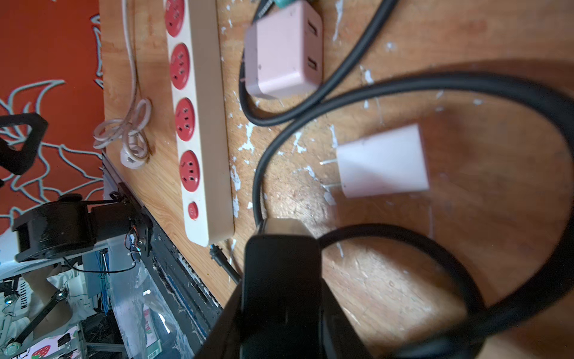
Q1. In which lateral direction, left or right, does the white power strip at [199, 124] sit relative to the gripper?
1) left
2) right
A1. 1

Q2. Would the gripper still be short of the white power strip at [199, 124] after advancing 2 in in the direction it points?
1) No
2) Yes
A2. 2

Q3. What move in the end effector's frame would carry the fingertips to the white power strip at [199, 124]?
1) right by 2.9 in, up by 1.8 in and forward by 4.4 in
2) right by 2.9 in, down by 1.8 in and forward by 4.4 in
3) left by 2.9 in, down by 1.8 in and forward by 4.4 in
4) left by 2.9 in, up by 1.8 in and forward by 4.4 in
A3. 4

